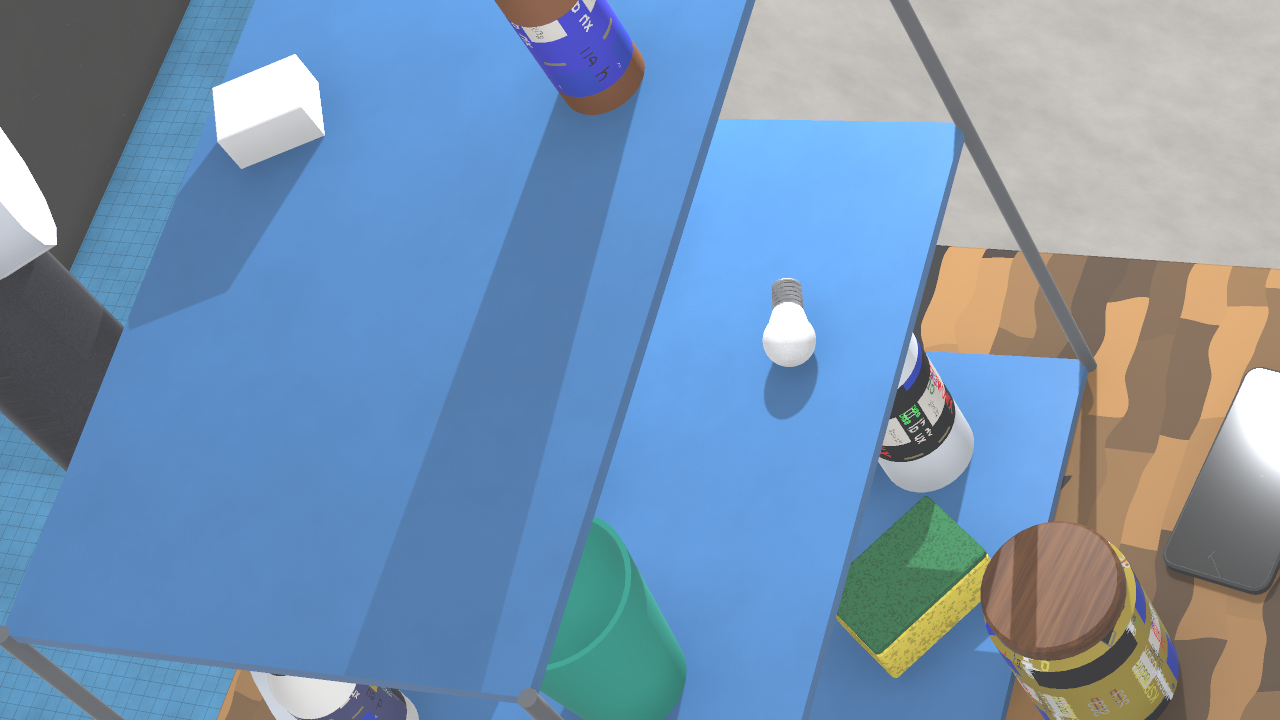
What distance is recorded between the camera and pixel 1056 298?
5.839 ft

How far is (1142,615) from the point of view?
164.8cm

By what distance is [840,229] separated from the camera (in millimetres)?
1634

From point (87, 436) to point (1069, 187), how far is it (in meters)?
1.11

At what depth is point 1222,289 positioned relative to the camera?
6.043 ft

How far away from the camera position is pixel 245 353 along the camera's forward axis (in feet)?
4.58

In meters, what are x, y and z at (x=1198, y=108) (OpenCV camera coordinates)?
(0.410, -0.185, 2.173)

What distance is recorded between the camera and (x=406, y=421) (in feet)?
4.39

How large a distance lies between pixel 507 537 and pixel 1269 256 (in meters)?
1.19

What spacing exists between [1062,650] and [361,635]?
0.48 metres

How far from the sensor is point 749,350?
5.302 ft

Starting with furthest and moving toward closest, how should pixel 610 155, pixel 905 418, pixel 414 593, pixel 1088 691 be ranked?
pixel 905 418 > pixel 1088 691 > pixel 610 155 > pixel 414 593

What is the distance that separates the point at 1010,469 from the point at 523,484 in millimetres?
601

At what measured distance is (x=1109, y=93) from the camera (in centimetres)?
219.2

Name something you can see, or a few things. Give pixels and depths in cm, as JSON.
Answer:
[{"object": "phone", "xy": [1236, 496], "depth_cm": 175.6}, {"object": "block", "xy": [268, 111], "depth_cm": 143.6}]

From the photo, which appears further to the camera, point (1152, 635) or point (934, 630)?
point (934, 630)

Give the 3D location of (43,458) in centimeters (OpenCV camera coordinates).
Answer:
(-69.3, 11.4, 343.9)

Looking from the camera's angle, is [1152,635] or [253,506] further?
[1152,635]
